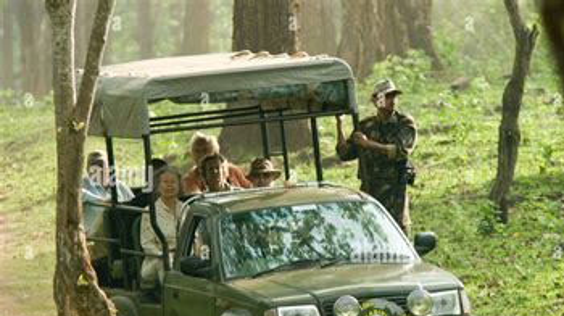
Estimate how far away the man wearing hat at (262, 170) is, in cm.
1625.0
